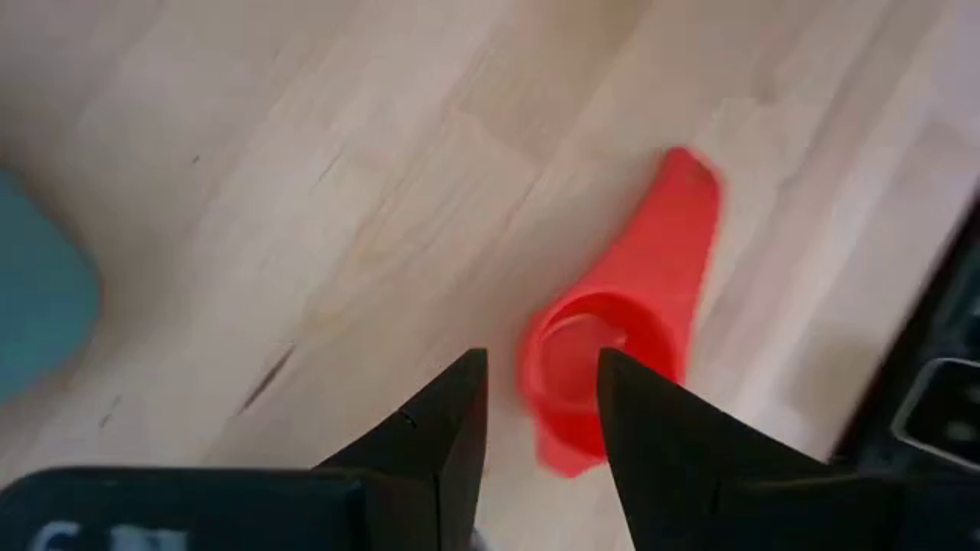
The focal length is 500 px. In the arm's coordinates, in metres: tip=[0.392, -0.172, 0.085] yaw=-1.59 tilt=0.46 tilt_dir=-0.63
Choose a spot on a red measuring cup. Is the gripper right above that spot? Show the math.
Red measuring cup: pixel (623, 311)
Where the gripper would land: (455, 332)
Gap right in the picture ~ 0.063 m
Gap up in the picture ~ 0.009 m
Picture right, in the arm's axes = (cos(yaw), sin(yaw)) = (cos(-1.59), sin(-1.59)) = (-0.019, -1.000)
Picture up, in the arm's axes = (-sin(yaw), cos(yaw)) = (1.000, -0.019)
Move = gap right * picture right + gap up * picture up = 0.063 * (-0.019, -1.000) + 0.009 * (1.000, -0.019) = (0.008, -0.063) m
New position = tip + move = (0.392, -0.172) + (0.008, -0.063) = (0.400, -0.235) m
Distance to move = sqrt(0.008**2 + (-0.063)**2) = 0.064 m
Lined up (within 0.02 m)? 0.064 >= 0.02, so no
